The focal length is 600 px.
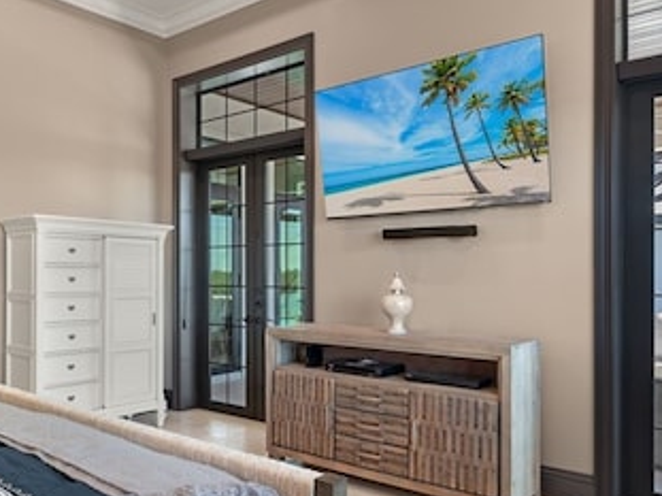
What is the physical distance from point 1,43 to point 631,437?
4.82 m

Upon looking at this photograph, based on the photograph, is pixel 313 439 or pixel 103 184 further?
pixel 103 184

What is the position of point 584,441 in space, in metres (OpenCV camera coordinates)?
(1.33, 1.03, 3.19)

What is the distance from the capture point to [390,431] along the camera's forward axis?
3333 mm

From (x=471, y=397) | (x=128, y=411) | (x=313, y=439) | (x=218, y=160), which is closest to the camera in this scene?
(x=471, y=397)

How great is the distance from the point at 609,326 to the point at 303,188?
247 cm

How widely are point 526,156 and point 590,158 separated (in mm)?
326

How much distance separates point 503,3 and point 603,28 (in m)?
0.60

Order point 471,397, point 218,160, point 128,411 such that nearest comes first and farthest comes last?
point 471,397
point 128,411
point 218,160

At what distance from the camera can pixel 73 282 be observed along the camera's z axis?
4.24 meters

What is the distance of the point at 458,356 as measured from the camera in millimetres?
3173

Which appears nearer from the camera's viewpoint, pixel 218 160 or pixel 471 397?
pixel 471 397

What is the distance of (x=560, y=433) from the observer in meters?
3.27

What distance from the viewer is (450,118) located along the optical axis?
367 cm

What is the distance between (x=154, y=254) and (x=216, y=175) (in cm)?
102

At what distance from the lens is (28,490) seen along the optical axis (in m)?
1.43

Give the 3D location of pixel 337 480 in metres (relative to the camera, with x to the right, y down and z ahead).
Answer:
(0.01, 0.57, 1.46)

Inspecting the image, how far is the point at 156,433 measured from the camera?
6.24ft

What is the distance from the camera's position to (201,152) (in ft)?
17.3

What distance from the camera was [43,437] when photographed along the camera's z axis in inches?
71.1

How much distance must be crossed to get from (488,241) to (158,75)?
3.45 m

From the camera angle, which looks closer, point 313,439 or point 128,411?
point 313,439

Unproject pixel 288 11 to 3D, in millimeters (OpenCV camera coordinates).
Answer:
(-325, -1752, 4595)
